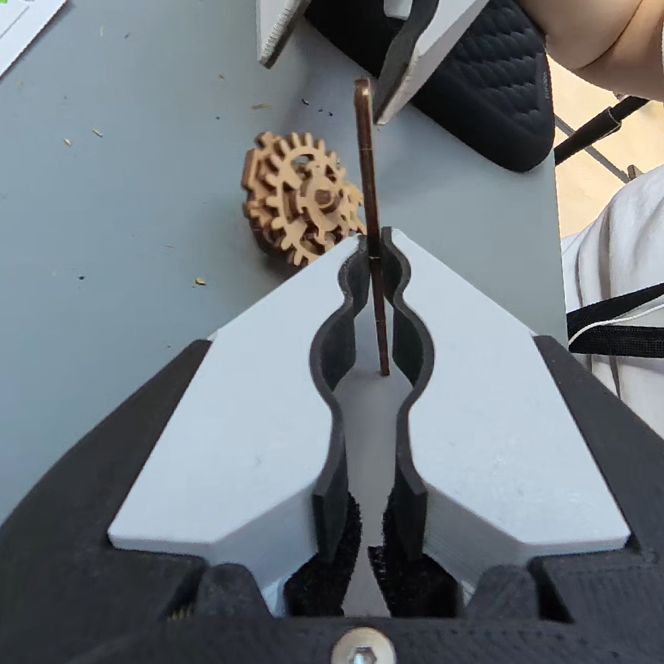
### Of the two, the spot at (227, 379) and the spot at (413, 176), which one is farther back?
spot at (413, 176)

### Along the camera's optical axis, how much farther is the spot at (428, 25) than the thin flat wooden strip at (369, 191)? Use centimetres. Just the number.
3.4

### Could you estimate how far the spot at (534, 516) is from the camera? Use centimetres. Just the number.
6.7

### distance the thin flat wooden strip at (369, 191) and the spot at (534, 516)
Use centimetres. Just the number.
8.0

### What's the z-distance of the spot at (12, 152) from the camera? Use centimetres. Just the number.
14.0

